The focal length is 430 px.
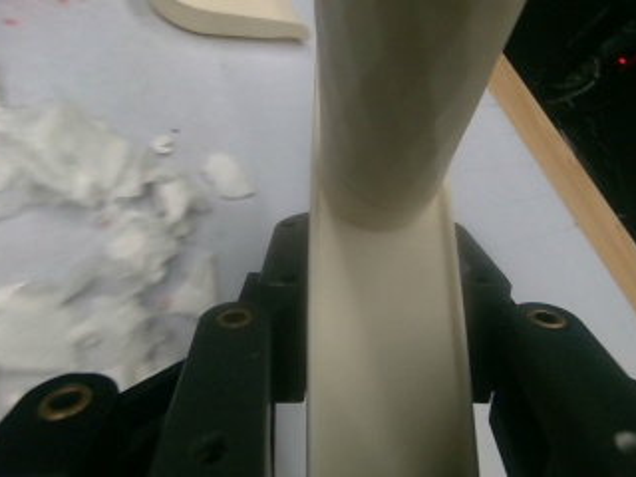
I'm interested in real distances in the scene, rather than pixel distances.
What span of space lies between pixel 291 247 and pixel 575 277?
272mm

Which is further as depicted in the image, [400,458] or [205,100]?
[205,100]

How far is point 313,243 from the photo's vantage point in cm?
8.6

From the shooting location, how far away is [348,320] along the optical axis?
77mm

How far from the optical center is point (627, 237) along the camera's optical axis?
1.229 feet

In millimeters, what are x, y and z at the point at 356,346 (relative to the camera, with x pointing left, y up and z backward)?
(-7, -19, -75)

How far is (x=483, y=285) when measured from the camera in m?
0.083

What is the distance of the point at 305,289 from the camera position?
8.4 centimetres

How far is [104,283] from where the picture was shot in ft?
0.580

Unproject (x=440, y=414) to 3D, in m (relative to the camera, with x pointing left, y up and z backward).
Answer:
(-0.020, -0.029, -0.069)

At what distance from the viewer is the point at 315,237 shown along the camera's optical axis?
0.087 metres

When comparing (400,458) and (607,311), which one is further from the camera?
(607,311)

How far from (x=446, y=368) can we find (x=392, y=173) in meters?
0.035

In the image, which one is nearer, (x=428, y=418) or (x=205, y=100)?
(x=428, y=418)

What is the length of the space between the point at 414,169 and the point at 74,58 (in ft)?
0.728

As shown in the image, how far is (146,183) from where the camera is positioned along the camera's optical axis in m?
0.206

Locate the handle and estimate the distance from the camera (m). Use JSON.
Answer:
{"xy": [382, 299], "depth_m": 0.079}

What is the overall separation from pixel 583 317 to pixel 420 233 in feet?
0.816
